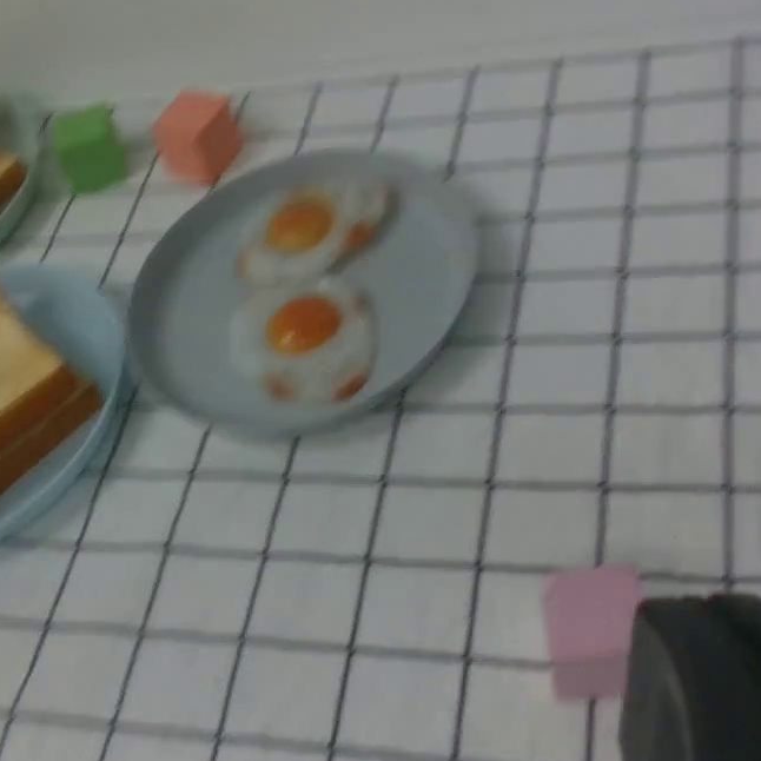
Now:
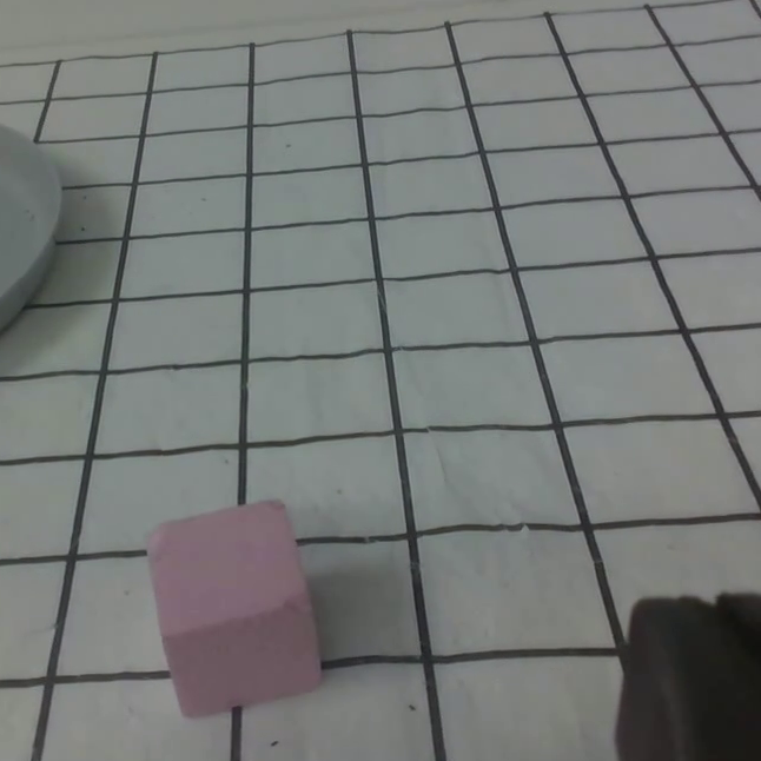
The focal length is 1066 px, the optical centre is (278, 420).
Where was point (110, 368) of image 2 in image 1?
[505, 407]
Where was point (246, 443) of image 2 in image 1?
[607, 486]
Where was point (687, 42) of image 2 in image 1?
out of view
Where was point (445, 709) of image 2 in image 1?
hidden
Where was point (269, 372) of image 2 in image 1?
[629, 422]
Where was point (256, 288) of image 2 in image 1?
[625, 337]
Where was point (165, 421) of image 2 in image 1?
[547, 460]
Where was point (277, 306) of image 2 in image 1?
[641, 357]
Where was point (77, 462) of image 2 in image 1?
[481, 489]
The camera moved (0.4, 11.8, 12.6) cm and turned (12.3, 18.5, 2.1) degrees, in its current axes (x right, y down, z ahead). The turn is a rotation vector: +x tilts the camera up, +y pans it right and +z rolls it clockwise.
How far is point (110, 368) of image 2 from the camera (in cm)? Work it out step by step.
In image 1: (505, 407)
Lens distortion: small
Without the rotation = (505, 407) rotated by (-12.3, -18.5, -2.1) degrees = (160, 637)
Shift in y = 637 - 368 = 269 px
Pixels from centre = 637 - 420 = 217 px
Depth = (focal length · move down - pixels from centre · move ahead) / shift = (1066 · 11.8 - 217 · 12.6) / 269 = (12578.8 - 2734.2) / 269 = 9844.6 / 269 = 36.6 cm
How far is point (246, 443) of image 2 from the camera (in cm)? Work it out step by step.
In image 1: (607, 486)
Lens distortion: small
Without the rotation = (607, 486) rotated by (-12.3, -18.5, -2.1) degrees = (263, 710)
Shift in y = 710 - 443 = 267 px
Pixels from centre = 710 - 420 = 290 px
Depth = (focal length · move down - pixels from centre · move ahead) / shift = (1066 · 11.8 - 290 · 12.6) / 267 = (12578.8 - 3654) / 267 = 8924.8 / 267 = 33.4 cm
